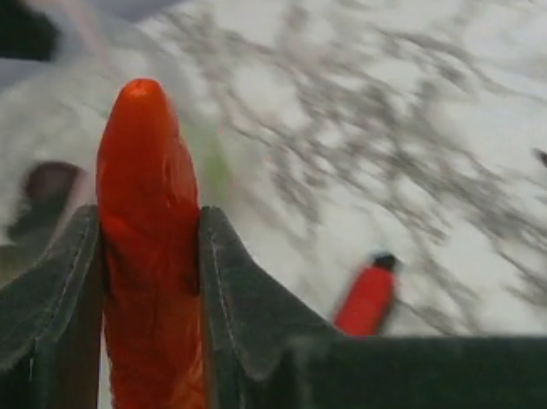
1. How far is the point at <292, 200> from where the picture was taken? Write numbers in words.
Five hundred thirty-one millimetres.
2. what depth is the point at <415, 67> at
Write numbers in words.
Six hundred sixteen millimetres.
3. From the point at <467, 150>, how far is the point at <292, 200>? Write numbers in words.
One hundred forty-four millimetres.
